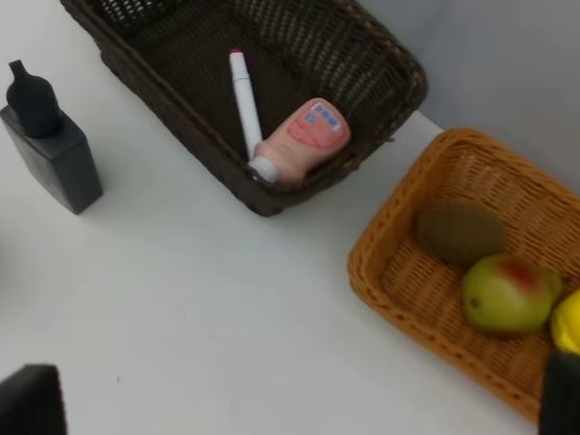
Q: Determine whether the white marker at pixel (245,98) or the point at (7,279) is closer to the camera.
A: The point at (7,279) is closer to the camera.
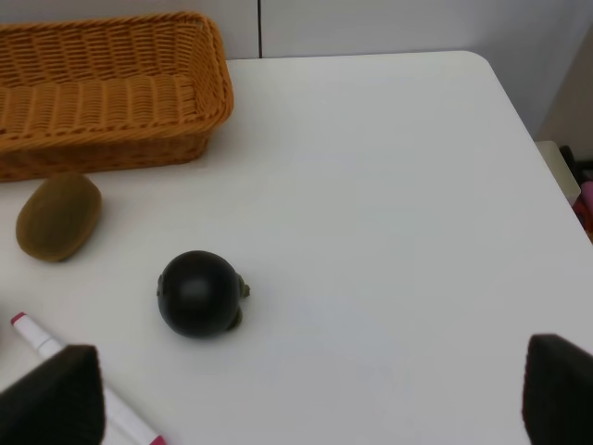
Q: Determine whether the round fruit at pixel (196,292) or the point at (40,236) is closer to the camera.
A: The round fruit at pixel (196,292) is closer to the camera.
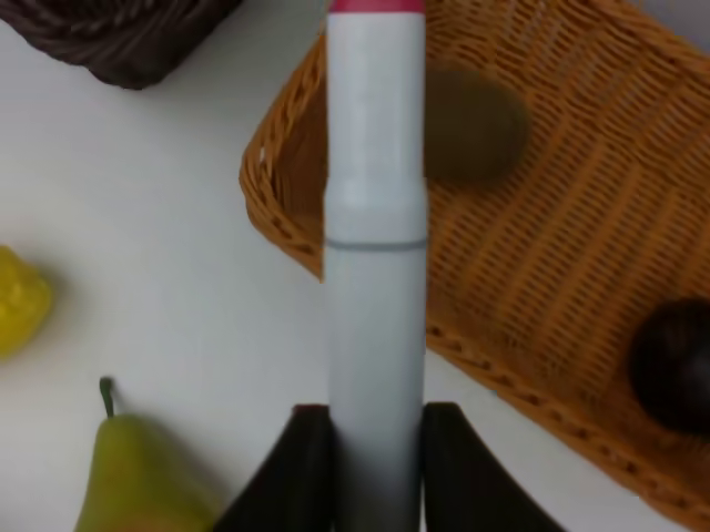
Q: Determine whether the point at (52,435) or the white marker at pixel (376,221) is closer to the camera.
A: The white marker at pixel (376,221) is closer to the camera.
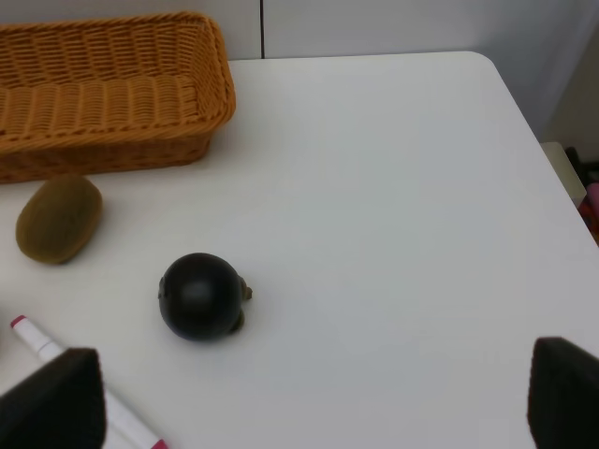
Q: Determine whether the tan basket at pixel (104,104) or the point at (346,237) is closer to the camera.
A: The point at (346,237) is closer to the camera.
